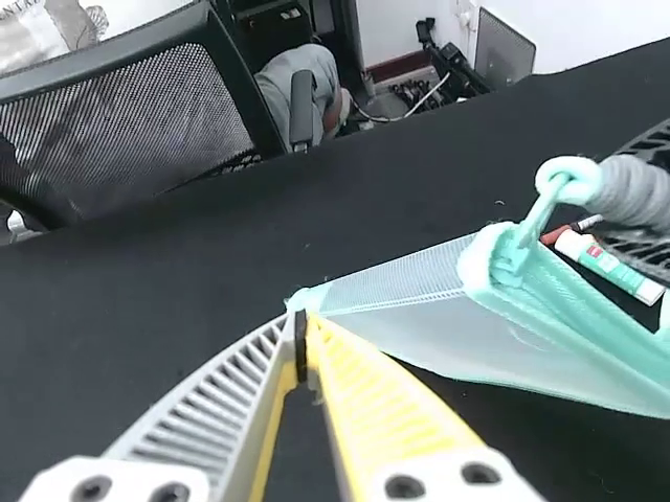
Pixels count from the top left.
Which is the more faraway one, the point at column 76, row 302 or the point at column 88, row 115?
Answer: Farther: the point at column 88, row 115
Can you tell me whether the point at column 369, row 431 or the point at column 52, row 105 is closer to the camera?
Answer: The nearer one is the point at column 369, row 431.
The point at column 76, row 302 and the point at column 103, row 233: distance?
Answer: Roughly 0.09 m in a straight line.
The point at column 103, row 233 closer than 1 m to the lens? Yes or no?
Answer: yes
